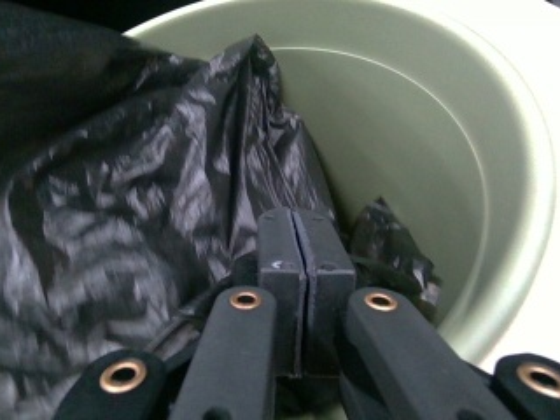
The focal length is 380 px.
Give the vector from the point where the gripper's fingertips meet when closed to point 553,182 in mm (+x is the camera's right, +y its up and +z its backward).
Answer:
(80, 14, -5)

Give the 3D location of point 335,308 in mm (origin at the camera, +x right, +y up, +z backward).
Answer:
(11, -21, -80)

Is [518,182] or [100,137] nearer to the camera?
[518,182]

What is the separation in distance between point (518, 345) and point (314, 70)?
22.8cm

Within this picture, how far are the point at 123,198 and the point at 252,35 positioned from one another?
0.376 ft

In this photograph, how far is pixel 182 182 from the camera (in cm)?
19.4

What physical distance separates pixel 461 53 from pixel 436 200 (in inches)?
2.85

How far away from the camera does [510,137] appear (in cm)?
13.6

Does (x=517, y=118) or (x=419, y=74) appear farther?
(x=419, y=74)

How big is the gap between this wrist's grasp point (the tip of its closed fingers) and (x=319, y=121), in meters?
0.15

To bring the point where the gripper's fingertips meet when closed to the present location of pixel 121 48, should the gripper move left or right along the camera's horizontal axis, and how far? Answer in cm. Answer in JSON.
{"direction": "left", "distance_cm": 8.9}

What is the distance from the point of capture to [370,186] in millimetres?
254

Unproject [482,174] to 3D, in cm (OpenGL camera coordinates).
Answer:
(7.9, 1.4, -15.6)

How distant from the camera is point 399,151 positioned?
0.22m

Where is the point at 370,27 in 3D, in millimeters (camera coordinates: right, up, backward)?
(44, 89, -189)

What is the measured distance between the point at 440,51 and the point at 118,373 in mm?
169

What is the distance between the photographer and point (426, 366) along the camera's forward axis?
57 millimetres

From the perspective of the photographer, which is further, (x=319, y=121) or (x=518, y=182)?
(x=319, y=121)

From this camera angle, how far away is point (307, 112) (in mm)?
245

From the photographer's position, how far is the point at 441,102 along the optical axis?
174 mm

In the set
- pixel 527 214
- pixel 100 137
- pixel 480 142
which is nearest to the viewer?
pixel 527 214

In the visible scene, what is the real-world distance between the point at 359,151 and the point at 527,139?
0.398 ft

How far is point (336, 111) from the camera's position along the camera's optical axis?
9.17 inches

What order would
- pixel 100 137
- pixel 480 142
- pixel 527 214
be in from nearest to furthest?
1. pixel 527 214
2. pixel 480 142
3. pixel 100 137

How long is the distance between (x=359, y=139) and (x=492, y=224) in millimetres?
109

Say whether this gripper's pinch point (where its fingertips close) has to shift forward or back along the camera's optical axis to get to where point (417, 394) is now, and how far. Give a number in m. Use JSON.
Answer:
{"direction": "back", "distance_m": 0.061}

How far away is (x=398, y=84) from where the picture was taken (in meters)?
0.19
